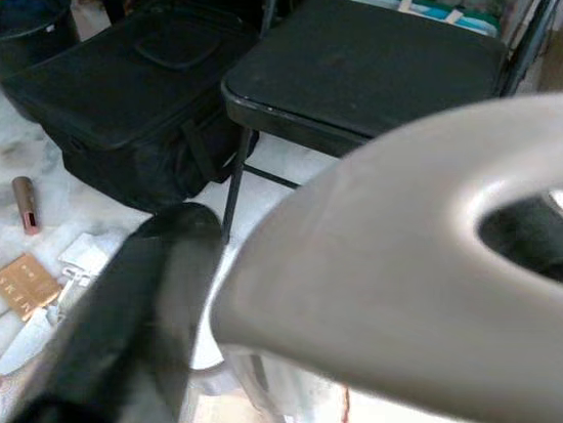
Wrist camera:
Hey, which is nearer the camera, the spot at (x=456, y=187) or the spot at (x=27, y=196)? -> The spot at (x=456, y=187)
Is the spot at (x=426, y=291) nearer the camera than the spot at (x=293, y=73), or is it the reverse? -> The spot at (x=426, y=291)
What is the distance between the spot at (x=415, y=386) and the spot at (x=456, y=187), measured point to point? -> 0.036 m
